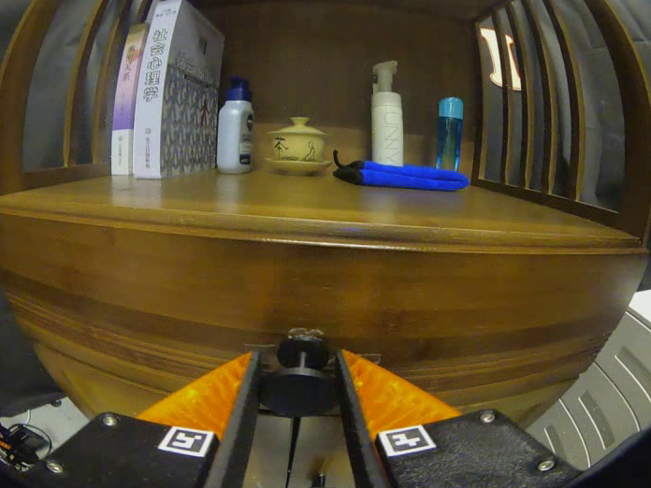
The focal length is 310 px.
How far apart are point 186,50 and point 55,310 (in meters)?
0.330

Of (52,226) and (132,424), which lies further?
(52,226)

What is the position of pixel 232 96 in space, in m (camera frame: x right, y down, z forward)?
(-0.107, -0.201, 0.313)

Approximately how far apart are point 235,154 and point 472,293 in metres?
0.300

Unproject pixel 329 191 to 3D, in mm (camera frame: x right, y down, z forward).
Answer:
(4, -50, 251)

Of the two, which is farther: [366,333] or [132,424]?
[366,333]

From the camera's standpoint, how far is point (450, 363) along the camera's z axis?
0.552 ft

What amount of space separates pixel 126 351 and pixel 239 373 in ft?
0.353

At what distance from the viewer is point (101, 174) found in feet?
0.925

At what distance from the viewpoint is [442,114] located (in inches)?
14.00

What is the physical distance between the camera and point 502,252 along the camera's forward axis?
0.481 ft

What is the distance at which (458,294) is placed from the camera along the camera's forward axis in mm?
152

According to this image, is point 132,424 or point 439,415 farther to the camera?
point 439,415

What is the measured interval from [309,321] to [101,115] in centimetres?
34.3

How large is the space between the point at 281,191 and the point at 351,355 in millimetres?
150

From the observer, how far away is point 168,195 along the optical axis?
0.184 m

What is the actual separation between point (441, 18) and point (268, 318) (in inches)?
23.66

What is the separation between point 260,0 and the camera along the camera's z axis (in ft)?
1.165

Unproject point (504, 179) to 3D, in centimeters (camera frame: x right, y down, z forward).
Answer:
(25.9, -10.0, 37.6)

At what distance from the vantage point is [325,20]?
0.378 m

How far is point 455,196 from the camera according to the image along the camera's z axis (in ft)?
0.933

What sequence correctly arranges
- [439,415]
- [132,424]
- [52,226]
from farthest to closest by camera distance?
1. [52,226]
2. [439,415]
3. [132,424]

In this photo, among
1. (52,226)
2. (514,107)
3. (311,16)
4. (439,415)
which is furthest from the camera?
(311,16)
